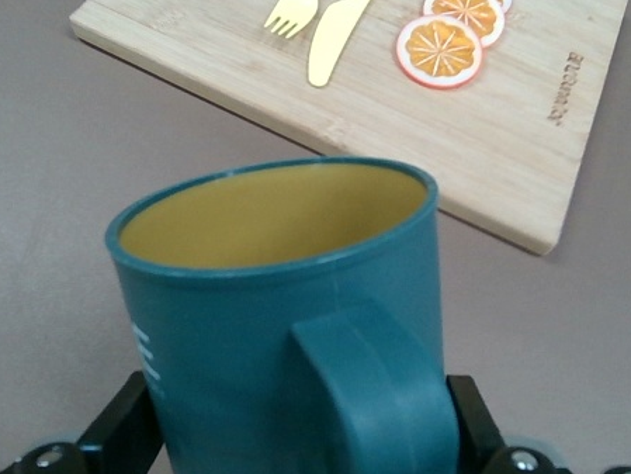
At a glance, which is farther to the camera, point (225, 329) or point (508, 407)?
point (508, 407)

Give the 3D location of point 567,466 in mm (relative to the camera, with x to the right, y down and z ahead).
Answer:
(123, 112, 267)

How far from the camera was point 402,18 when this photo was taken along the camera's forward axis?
36.4 centimetres

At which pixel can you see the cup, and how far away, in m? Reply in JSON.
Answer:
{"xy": [293, 355], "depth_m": 0.107}

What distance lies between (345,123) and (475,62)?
3.96 inches

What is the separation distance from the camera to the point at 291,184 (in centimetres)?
16.2

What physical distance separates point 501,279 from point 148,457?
0.218m

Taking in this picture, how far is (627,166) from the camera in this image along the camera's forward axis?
1.144 feet

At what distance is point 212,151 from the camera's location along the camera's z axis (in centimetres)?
32.6

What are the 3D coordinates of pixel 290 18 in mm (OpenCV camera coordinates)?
(-17, -143, 350)

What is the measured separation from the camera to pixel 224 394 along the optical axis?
113 mm

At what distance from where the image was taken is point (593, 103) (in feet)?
1.141

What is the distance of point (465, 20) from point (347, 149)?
13.4 centimetres

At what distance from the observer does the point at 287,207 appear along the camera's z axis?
0.164 meters

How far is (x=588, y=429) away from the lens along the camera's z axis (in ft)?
0.903

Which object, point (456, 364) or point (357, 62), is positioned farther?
point (357, 62)

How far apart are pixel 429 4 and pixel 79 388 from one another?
316 millimetres

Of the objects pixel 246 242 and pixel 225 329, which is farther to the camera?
pixel 246 242
